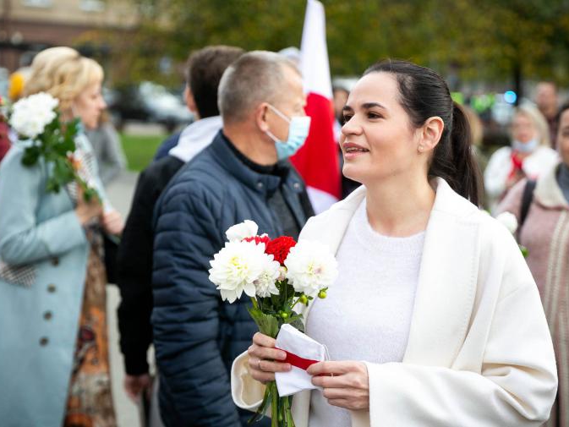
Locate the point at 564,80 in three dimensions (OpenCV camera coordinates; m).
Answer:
(7.91, -3.75, 23.87)

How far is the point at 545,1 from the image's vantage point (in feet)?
71.7

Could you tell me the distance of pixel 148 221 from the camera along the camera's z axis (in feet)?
13.6

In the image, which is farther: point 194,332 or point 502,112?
point 502,112

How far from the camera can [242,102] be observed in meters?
3.65

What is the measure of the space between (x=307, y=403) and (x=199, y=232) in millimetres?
979

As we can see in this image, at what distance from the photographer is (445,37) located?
1948 centimetres

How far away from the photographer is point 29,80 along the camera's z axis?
468cm

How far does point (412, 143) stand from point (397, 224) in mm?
260

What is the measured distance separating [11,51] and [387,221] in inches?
2043

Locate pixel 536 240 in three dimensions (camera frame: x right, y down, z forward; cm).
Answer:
(122, 13, 410)

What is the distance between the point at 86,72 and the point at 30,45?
37.4 metres

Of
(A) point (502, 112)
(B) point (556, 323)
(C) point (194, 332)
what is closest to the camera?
(C) point (194, 332)

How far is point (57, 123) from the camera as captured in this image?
14.0 feet

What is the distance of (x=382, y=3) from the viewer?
19432 mm

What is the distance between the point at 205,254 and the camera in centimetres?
337

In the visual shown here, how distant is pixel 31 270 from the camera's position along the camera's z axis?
430 centimetres

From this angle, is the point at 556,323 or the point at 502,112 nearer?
the point at 556,323

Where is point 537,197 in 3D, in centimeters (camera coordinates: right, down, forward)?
(128, -8, 427)

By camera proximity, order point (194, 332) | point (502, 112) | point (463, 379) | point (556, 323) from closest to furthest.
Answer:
1. point (463, 379)
2. point (194, 332)
3. point (556, 323)
4. point (502, 112)

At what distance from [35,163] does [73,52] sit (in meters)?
0.83

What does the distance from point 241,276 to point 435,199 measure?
0.72 meters

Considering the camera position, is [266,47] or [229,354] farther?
[266,47]
